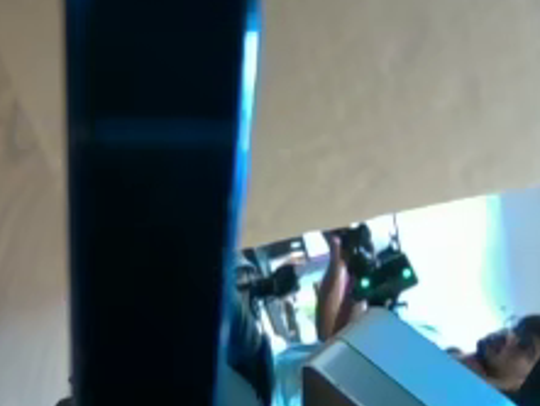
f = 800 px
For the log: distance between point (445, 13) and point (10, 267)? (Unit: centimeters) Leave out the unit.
52.9
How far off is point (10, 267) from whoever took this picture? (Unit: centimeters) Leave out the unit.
76.4
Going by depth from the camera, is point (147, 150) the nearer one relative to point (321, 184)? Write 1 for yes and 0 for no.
1
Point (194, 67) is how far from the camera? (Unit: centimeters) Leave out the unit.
4.7
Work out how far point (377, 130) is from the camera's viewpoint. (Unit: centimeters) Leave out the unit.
96.1
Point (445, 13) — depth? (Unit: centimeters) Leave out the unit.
88.1
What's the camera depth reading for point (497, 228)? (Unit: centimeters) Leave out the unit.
378.3
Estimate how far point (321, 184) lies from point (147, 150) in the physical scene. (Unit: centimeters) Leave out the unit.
95.7
